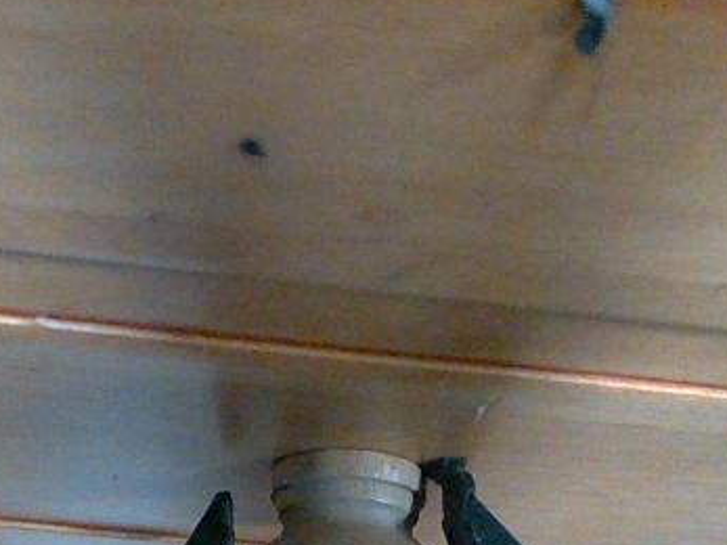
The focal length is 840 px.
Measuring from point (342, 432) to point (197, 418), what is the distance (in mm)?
15

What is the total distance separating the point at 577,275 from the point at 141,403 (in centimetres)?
4.3

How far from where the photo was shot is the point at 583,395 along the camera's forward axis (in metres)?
0.078

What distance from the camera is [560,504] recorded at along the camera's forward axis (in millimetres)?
102

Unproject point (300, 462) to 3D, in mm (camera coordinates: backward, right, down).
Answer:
(-91, -7, 21)

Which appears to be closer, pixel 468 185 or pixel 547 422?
pixel 468 185

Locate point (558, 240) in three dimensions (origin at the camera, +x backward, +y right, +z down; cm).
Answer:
(-6.1, 1.3, -0.2)

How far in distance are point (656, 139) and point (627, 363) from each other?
0.025 meters

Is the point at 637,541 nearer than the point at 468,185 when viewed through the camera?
No

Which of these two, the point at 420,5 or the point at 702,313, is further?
the point at 702,313

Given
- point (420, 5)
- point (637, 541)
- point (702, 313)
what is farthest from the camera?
point (637, 541)

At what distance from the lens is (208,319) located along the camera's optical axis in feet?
0.222

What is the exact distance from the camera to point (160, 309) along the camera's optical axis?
2.61 inches

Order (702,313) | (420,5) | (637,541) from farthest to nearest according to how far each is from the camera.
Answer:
(637,541) > (702,313) > (420,5)

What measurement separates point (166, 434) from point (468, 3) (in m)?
0.057

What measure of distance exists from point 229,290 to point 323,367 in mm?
14

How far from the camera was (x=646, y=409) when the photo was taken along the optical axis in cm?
8.0

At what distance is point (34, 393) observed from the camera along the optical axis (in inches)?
3.01

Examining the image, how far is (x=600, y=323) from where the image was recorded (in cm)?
6.9

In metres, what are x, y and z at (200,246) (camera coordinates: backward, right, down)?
(-0.060, -0.012, -0.002)

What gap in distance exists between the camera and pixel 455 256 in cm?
6.2

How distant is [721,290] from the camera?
65 millimetres

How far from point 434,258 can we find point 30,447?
54mm
